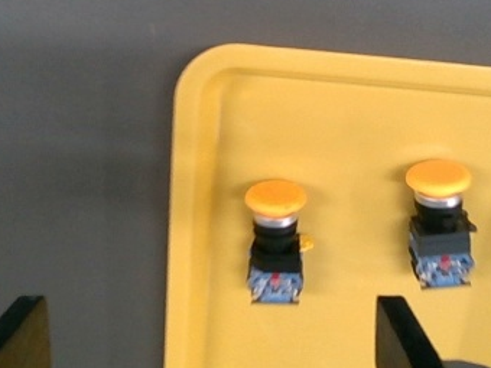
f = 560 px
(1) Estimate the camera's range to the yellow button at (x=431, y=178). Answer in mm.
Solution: 347 mm
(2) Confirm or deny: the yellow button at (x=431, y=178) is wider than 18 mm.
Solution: yes
